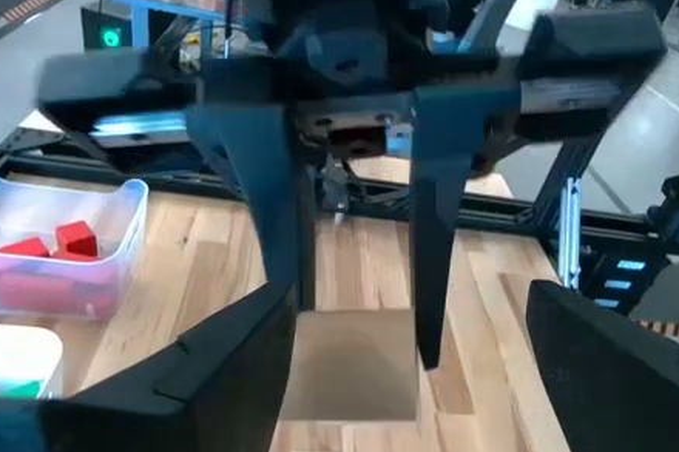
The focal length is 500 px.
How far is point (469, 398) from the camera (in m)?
0.494
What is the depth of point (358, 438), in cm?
43.5
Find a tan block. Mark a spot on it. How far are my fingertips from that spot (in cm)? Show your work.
Where the fingertips would meet: pixel (421, 305), depth ≈ 11.0 cm
Tan block: pixel (347, 375), depth ≈ 11.6 cm
Ahead = object depth − fingertip depth = 11.6 − 11.0 = 0.6 cm
Right of the fingertips ≈ -1.6 cm
Down from the fingertips ≈ 1.8 cm
Distance = √(ahead² + right² + down²) = √(0.6² + (-1.6)² + 1.8²) = 2.5 cm
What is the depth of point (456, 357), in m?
0.535
